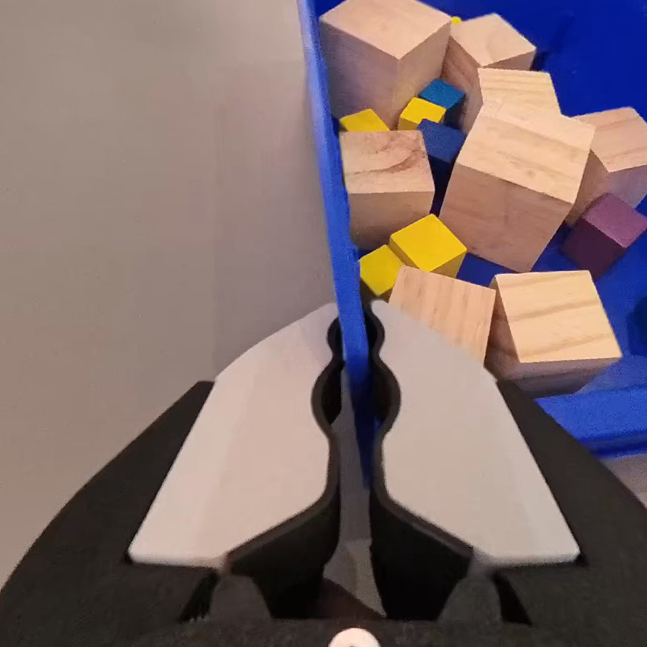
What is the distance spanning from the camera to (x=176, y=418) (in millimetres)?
88

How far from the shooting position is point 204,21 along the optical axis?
333mm

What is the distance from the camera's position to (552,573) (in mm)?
57

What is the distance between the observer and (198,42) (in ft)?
1.049

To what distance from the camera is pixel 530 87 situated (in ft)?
0.748

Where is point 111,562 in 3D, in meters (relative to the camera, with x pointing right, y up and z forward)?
(-0.028, -0.033, 0.064)

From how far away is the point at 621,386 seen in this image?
0.193 metres

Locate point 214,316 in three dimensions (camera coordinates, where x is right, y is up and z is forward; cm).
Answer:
(-4.8, 0.2, 21.4)

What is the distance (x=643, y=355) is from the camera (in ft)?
0.653

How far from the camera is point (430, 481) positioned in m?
0.071

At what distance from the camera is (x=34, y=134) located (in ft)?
0.904

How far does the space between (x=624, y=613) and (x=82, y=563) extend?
71 mm

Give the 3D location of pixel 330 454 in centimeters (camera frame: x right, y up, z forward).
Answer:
(0.2, -2.3, 7.7)
